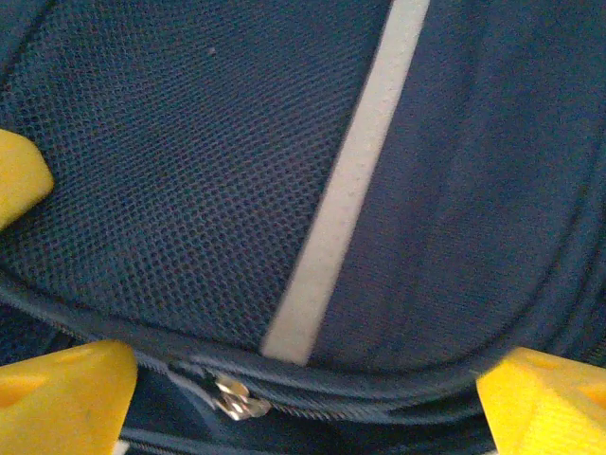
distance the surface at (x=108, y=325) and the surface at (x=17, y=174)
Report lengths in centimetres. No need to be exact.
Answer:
4 cm
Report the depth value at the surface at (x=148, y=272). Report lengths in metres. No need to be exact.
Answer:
0.10 m
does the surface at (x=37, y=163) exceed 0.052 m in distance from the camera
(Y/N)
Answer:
Y
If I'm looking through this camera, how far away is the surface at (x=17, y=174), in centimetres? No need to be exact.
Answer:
9 cm
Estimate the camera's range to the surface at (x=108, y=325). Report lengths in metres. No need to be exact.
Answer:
0.09 m
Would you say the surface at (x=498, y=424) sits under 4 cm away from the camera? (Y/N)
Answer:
N
